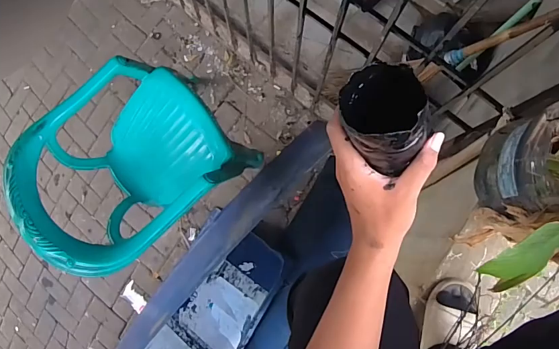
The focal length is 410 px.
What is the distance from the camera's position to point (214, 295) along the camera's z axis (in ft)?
5.377

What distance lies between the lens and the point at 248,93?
180.3 cm

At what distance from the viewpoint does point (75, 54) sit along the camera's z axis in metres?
1.850

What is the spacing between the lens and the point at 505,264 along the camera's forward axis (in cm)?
39.8

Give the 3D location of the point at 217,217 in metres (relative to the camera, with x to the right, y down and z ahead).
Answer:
(-0.263, 0.179, 1.711)

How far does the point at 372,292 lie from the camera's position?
41.4cm

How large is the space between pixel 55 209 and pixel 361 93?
1824 mm

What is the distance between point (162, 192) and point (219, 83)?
645mm

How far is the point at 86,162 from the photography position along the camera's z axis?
1372mm

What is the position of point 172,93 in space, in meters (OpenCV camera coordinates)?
(-0.392, -0.272, 1.424)

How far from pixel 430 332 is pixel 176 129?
3.409ft

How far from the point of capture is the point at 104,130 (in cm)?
181.2

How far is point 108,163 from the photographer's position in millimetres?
1417

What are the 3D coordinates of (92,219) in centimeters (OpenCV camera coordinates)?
(-89.9, 22.4, 180.5)

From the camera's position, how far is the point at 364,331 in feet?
1.336
